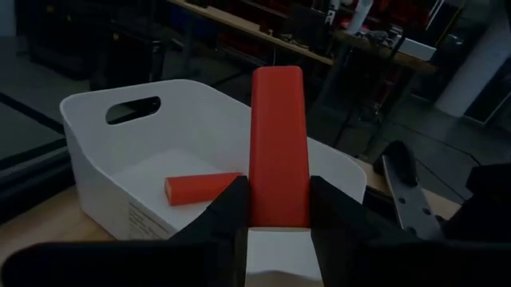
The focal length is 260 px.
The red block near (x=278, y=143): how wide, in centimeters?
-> 2.4 cm
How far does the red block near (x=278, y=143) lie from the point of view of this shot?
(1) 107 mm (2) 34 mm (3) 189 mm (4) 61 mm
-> (1) 107 mm
